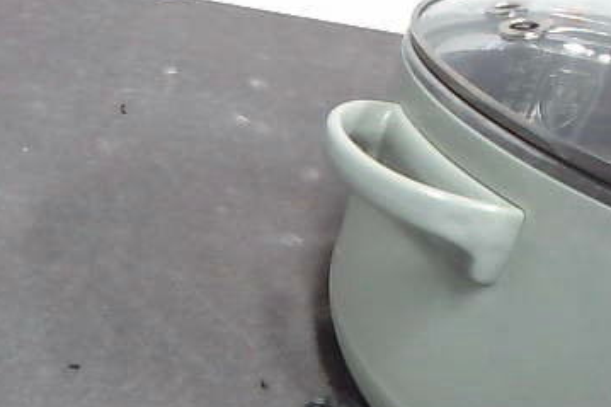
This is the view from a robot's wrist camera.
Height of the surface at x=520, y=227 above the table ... 12 cm.
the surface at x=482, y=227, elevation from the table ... 12 cm.
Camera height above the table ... 22 cm.
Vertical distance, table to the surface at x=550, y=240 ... 12 cm.
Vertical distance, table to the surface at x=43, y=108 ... 0 cm.
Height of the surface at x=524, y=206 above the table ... 13 cm.
